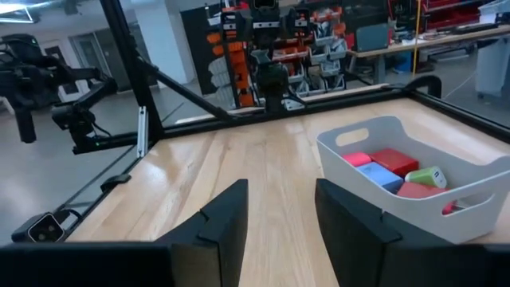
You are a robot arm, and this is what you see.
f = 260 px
sideways move needed to align with the small dark-blue block?

6.1 inches right or so.

how much further does the gripper need to advance to be level with the small dark-blue block

Something like 9.3 inches.

